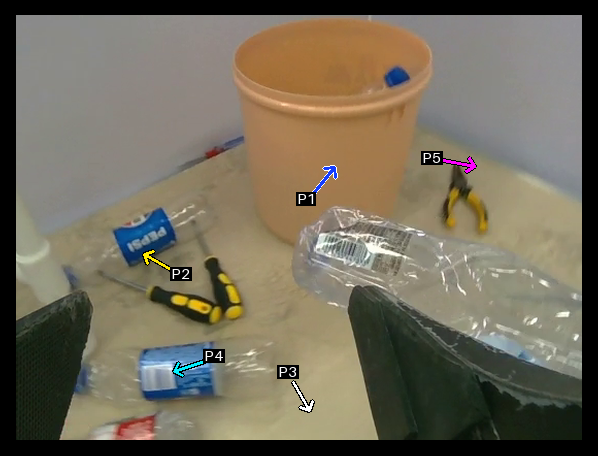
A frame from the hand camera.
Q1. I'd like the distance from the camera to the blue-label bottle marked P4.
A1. 44 cm.

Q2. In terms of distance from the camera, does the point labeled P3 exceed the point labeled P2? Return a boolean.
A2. False

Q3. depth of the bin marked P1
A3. 52 cm.

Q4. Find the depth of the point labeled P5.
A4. 79 cm.

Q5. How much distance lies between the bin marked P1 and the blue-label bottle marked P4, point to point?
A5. 28 cm.

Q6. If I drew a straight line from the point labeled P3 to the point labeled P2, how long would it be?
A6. 30 cm.

